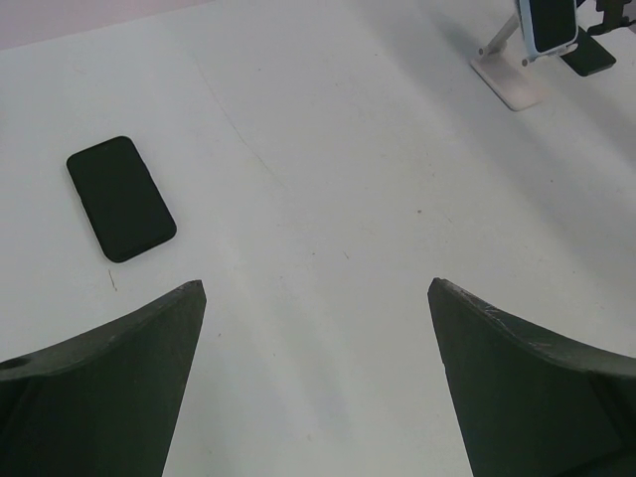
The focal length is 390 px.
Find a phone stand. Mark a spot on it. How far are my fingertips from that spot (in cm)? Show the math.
Where the fingertips would meet: at (316, 287), depth ≈ 14.9 cm
Phone stand: at (509, 87), depth ≈ 54.6 cm
Ahead = object depth - fingertip depth = 54.6 - 14.9 = 39.7 cm
Right of the fingertips ≈ 26.8 cm
Down from the fingertips ≈ -23.6 cm
Distance = √(ahead² + right² + down²) = √(39.7² + 26.8² + (-23.6)²) = 53.4 cm
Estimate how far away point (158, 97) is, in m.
0.495
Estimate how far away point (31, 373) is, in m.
0.070
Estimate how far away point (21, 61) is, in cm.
50.4
